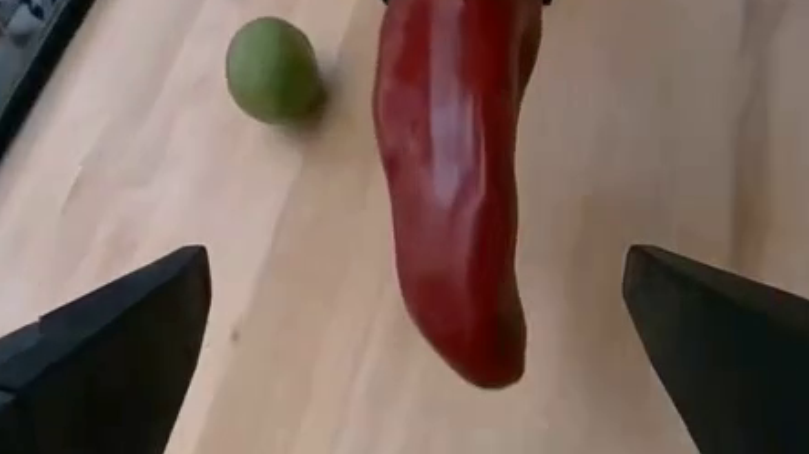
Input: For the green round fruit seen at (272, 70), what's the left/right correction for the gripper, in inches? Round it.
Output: Around 2 in to the left.
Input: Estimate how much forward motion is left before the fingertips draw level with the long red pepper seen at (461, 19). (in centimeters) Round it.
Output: Close to 2 cm.
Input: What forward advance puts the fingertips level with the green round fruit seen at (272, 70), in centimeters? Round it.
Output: Close to 19 cm.
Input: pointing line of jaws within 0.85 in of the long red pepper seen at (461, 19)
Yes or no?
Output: No.
